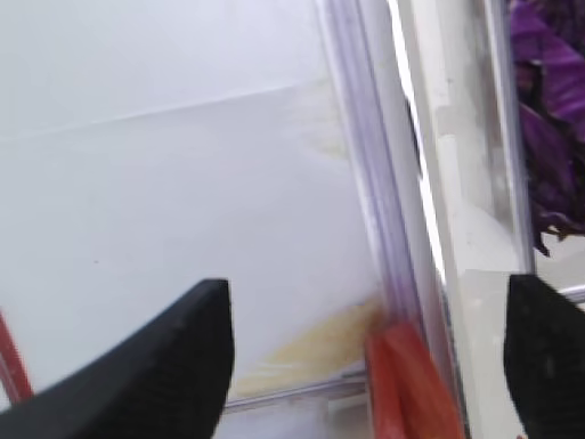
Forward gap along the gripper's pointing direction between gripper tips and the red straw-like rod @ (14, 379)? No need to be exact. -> 9 centimeters
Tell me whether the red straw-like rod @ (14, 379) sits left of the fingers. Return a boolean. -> true
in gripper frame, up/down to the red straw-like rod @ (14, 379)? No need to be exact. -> 9 centimeters down
